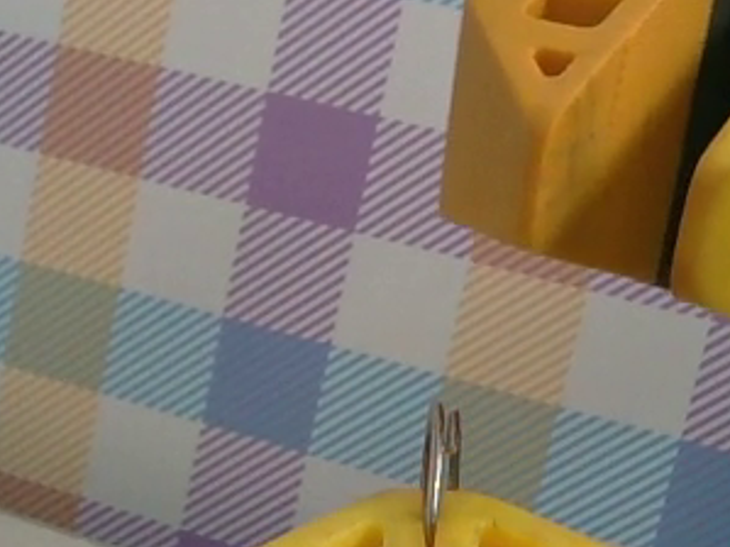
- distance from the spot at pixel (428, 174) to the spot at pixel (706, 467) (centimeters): 28.7
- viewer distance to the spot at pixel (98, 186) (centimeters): 76.0
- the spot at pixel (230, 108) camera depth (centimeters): 72.5
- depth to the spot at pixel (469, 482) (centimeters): 72.1
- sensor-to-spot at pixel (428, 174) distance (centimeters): 69.7
